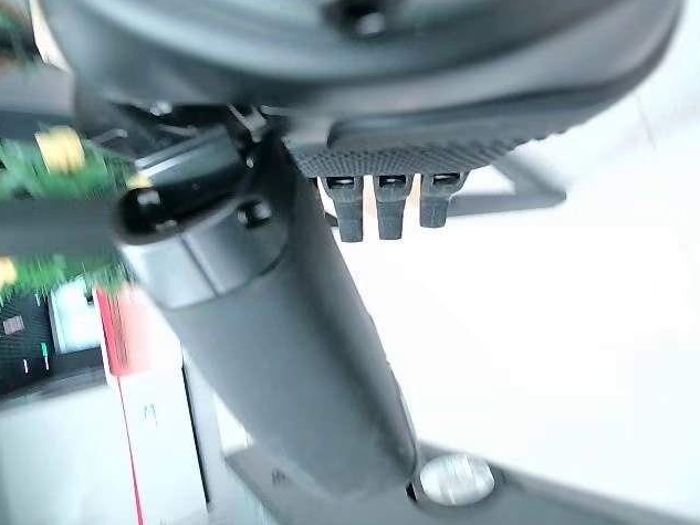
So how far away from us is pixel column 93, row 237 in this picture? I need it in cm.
19.6 cm

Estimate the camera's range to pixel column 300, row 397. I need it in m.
0.060 m

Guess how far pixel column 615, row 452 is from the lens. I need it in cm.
51.4 cm

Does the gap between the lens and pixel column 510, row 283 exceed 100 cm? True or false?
False

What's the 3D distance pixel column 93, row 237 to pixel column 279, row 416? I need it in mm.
197 mm

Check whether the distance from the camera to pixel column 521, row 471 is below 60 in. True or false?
True

